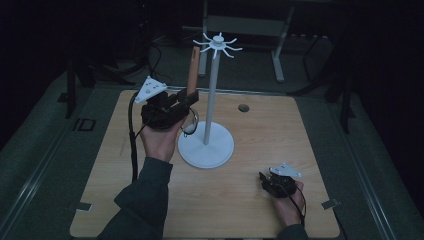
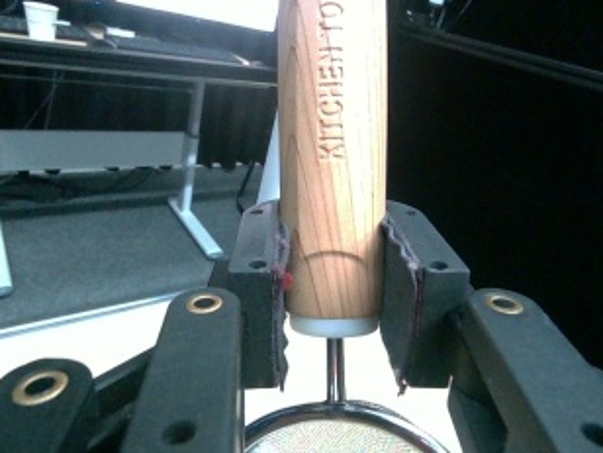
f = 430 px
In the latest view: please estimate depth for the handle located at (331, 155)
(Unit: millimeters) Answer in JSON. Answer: {"value_mm": 94}
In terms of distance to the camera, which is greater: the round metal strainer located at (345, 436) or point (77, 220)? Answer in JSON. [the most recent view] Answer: {"value": "point (77, 220)"}
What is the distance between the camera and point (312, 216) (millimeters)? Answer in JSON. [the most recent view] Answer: {"value_mm": 95}
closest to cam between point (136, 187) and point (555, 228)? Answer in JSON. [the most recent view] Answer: {"value": "point (555, 228)"}
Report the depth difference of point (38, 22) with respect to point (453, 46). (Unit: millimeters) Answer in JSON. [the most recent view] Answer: {"value_mm": -187}
